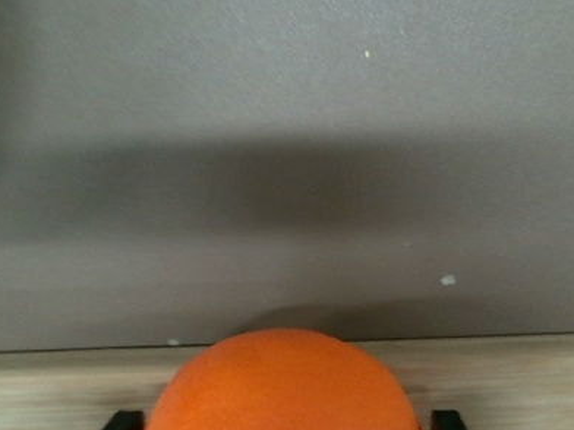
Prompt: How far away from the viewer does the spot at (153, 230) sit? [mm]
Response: ~174 millimetres

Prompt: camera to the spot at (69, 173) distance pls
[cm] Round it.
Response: ~17 centimetres

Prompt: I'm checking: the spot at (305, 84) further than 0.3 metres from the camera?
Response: No

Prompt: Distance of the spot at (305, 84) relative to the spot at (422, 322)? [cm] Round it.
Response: ~8 centimetres

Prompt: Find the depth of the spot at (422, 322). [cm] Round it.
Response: ~18 centimetres

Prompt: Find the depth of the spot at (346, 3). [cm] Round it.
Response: ~16 centimetres

